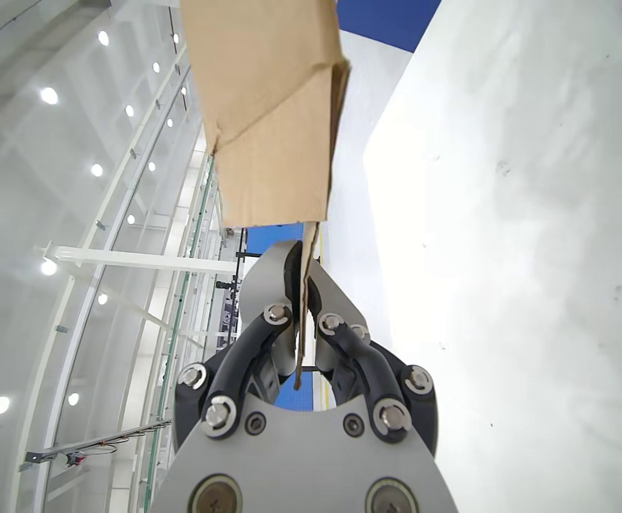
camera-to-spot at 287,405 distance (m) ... 2.48
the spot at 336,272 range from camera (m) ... 2.61
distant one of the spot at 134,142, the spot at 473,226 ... spot at 134,142
